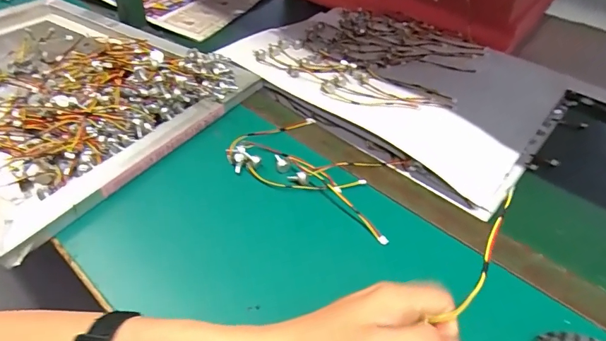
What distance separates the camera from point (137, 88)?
0.537 m

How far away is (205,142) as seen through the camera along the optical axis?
1.741ft

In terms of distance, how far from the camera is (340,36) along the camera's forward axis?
749 mm

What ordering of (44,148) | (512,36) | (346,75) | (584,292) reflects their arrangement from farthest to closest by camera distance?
1. (512,36)
2. (346,75)
3. (44,148)
4. (584,292)

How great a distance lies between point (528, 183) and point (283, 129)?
0.337m

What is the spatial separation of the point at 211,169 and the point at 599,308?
1.455 feet

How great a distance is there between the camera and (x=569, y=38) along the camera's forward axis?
963 millimetres

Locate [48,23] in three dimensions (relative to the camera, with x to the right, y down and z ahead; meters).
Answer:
(-0.497, -0.286, 0.780)

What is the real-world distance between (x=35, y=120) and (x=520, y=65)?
0.756m

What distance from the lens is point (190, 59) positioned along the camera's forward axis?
1.993ft

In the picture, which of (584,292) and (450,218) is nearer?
(584,292)

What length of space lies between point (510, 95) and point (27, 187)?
68.1 centimetres

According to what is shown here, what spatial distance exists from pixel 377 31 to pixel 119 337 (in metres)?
0.689

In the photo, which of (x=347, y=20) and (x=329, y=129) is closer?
(x=329, y=129)

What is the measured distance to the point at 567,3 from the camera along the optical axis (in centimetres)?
167.5

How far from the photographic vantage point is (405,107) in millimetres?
588

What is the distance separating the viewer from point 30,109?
1.781 feet

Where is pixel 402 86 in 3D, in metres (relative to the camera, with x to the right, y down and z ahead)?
(0.157, -0.131, 0.628)

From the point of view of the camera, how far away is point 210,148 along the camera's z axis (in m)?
0.520

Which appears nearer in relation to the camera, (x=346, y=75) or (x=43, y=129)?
(x=43, y=129)

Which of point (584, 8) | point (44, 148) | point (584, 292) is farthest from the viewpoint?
point (584, 8)

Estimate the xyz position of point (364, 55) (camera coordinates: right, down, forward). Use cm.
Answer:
(10.9, -20.2, 70.3)

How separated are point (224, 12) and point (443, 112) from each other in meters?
0.619
